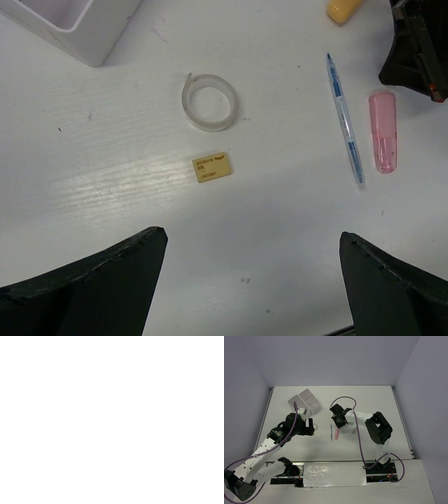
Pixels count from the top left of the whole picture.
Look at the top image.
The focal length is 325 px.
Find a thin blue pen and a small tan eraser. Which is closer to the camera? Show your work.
Thin blue pen: pixel (345, 120), depth: about 33.7 cm
Small tan eraser: pixel (212, 167), depth: about 30.3 cm
Depths: 30.3 < 33.7
Closer: small tan eraser
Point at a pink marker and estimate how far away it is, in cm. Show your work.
Pixel: (383, 142)
Edges: (381, 91), (385, 173)
Size in the image = sqrt((385 - 381)^2 + (173 - 91)^2) = 82 px
True size: about 8.6 cm
Distance = focal length * true size / size in the image = 325 * 8.6 / 82 = 34.1 cm
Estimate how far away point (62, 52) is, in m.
0.284
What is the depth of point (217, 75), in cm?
31.2
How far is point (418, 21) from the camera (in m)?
0.224
